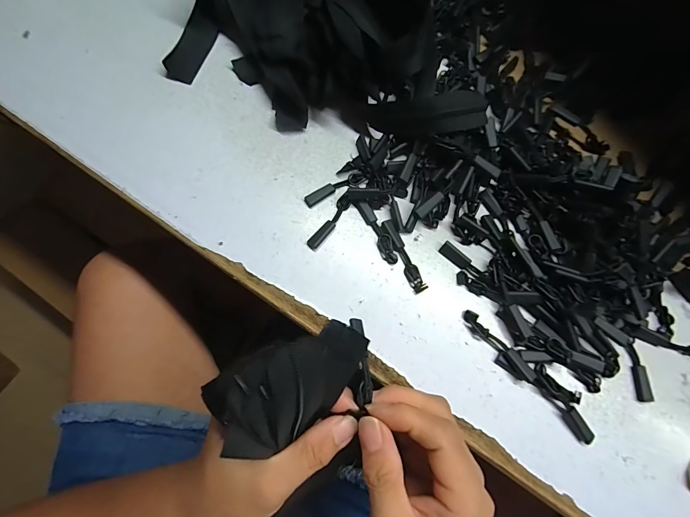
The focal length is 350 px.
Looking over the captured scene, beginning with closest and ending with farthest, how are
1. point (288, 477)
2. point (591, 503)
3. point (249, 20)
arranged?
point (288, 477) → point (591, 503) → point (249, 20)

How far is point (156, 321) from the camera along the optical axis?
392 mm

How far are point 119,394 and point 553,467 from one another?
0.403 m

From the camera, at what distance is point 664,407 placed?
0.776 feet

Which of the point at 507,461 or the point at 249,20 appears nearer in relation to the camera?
the point at 507,461

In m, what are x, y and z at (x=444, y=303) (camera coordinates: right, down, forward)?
(0.072, 0.033, 0.251)

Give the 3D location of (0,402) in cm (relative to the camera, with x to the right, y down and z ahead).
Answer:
(-92.3, 38.8, 92.9)

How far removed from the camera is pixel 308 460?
0.584 feet

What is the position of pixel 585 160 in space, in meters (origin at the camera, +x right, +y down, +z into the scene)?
(0.187, -0.076, 0.269)

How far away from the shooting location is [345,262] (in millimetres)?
255

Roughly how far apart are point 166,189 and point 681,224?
0.395 m

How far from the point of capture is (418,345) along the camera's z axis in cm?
24.0

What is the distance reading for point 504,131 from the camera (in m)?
0.284

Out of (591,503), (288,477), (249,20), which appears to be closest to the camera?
(288,477)

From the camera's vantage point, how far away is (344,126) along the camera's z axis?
0.944ft

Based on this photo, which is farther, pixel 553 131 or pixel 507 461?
pixel 553 131

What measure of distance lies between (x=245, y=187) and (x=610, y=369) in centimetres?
29.1

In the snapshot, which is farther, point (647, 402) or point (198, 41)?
point (198, 41)

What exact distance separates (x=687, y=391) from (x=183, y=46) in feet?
1.538

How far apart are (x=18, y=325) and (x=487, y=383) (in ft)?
4.079

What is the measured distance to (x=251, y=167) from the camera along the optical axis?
27.2 centimetres

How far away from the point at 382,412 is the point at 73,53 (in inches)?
14.69

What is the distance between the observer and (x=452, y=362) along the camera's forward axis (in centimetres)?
23.9
